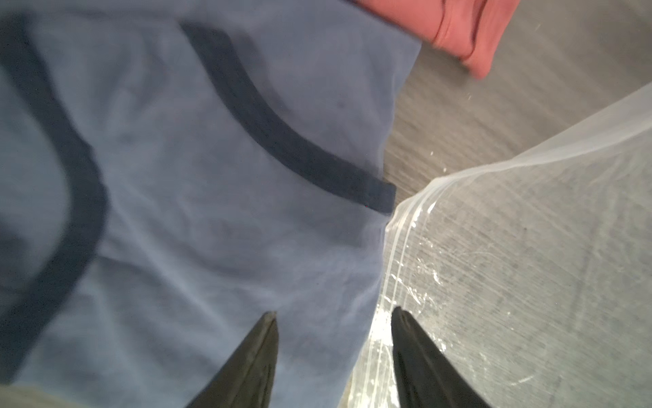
The horizontal offset in the image from the tool tip to the red garment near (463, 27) is 81 mm right.
In the tool frame, the up-or-down offset from the tool line to the red garment is 113 mm up.
To be level with the red garment, the gripper must still advance 103 mm.
